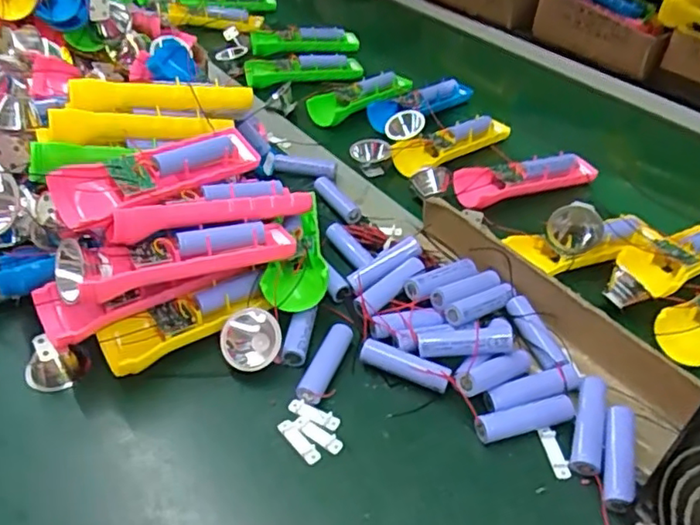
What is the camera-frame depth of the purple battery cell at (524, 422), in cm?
40.5
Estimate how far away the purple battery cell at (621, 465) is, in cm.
38.3
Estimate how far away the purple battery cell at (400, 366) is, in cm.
43.5
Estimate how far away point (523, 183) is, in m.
0.608
